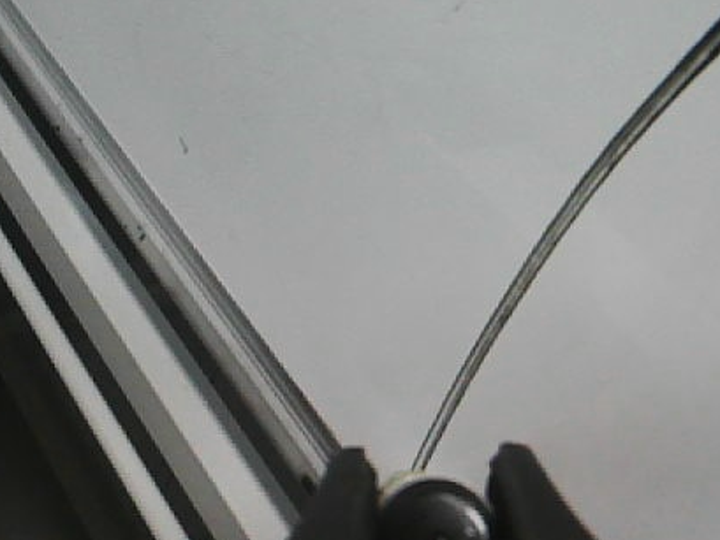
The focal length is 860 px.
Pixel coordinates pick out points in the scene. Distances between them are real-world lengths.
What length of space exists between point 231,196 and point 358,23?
0.221ft

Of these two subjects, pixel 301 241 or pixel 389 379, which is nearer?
pixel 389 379

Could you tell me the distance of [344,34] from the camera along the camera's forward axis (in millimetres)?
247

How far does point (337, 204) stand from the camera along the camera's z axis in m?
0.248

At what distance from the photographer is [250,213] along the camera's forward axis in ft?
0.880

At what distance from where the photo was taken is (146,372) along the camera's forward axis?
290 millimetres

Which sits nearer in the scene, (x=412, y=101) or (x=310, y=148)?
(x=412, y=101)

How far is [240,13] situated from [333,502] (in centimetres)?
20.7

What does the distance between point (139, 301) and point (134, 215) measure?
0.029 meters

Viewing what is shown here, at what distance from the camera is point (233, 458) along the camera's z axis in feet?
0.868

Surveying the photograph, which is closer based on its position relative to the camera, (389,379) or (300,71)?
(389,379)

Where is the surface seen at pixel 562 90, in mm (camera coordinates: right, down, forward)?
(50, -44, 211)

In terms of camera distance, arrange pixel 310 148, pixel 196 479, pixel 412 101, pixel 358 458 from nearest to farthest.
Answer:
pixel 358 458 < pixel 412 101 < pixel 310 148 < pixel 196 479

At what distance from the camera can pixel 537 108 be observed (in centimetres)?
21.4

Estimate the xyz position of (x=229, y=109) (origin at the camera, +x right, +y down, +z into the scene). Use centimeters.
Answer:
(-4.1, -5.0, 27.7)

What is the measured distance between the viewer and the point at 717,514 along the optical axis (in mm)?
177

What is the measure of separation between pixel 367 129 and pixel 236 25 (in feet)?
0.199

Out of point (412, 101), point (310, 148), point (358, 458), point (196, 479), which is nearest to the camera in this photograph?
point (358, 458)

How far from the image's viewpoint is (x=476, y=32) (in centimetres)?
22.4

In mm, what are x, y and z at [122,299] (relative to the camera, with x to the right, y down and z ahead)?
(-79, 10, 296)

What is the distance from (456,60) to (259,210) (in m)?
0.078

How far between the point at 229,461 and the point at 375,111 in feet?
0.374

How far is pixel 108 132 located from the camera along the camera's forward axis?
1.013ft
